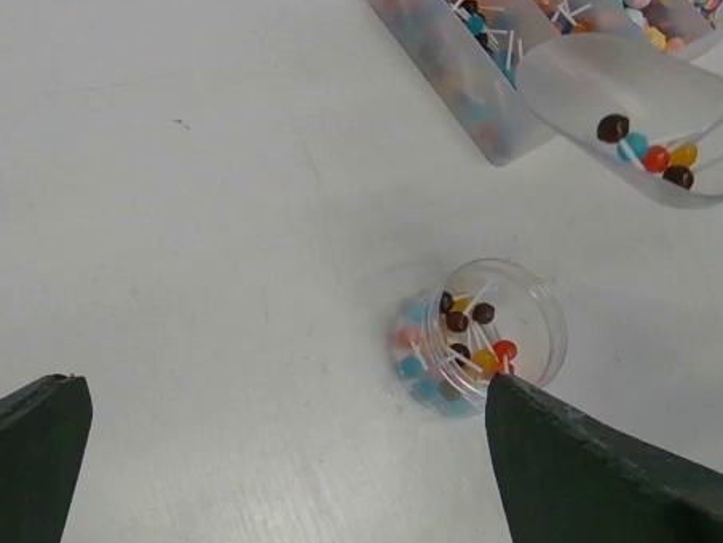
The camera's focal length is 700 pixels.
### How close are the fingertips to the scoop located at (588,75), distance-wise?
24.4 centimeters

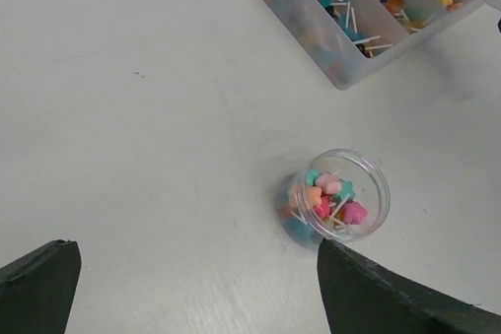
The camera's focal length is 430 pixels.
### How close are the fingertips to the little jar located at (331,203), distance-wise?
27.9 centimeters

